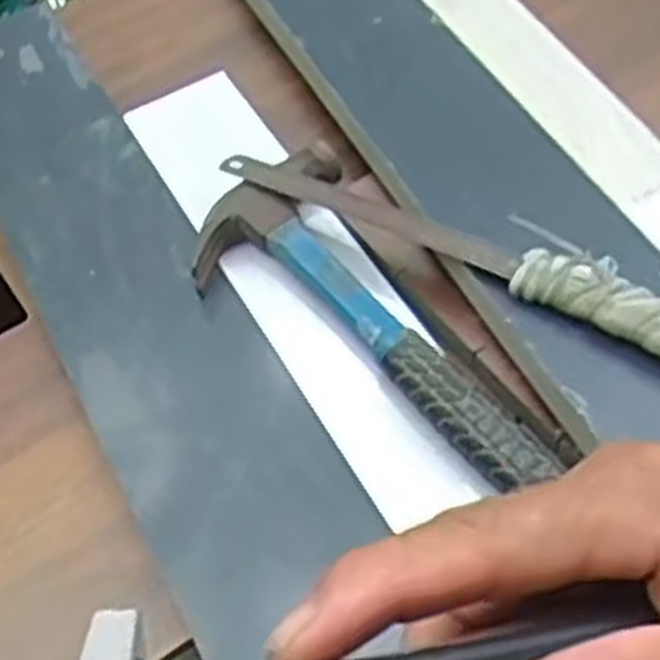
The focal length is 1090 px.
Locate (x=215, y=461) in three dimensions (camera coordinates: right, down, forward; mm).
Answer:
(-53, 61, 501)

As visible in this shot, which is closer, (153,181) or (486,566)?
(486,566)

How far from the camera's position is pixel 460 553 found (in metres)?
0.19

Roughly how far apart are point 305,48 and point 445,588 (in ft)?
1.70

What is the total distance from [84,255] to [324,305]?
145mm

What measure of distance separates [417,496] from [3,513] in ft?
0.65

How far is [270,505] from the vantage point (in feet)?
1.58

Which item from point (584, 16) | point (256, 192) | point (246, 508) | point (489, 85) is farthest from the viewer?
point (584, 16)

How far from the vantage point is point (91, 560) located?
49.4 centimetres

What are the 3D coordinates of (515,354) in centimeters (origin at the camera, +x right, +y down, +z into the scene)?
(8.7, 1.1, 50.8)

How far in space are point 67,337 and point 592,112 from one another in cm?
31.4

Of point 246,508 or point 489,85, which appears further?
point 489,85

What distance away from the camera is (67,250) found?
0.60 meters

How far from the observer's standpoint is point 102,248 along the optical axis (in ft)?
1.95

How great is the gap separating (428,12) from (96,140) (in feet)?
0.74

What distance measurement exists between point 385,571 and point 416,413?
12.32 inches

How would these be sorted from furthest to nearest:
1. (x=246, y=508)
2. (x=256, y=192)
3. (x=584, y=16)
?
(x=584, y=16), (x=256, y=192), (x=246, y=508)

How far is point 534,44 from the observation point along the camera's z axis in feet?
2.14

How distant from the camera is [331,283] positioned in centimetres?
54.5

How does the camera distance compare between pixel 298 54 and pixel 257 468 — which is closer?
pixel 257 468

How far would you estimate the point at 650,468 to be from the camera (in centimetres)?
20.2

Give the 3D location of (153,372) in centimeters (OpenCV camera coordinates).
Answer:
(-8.7, 2.1, 53.6)

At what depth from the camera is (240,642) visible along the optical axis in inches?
17.81
